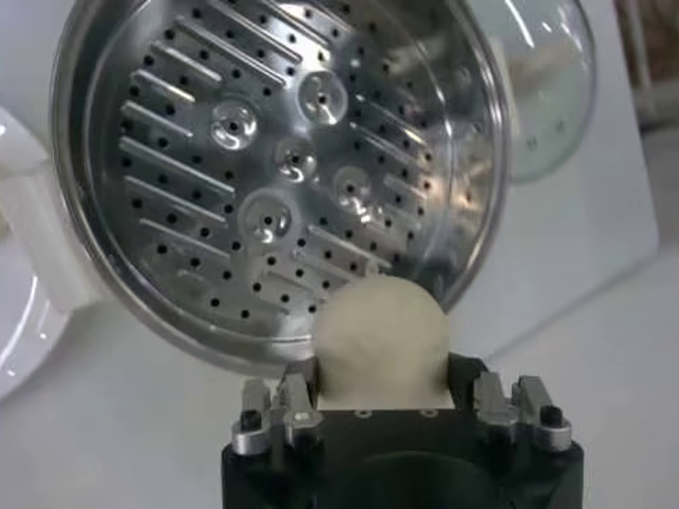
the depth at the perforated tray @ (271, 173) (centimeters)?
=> About 35.4 centimetres
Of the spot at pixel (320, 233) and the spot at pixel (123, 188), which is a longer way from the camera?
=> The spot at pixel (320, 233)
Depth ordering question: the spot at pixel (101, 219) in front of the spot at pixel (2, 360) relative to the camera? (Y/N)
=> Y
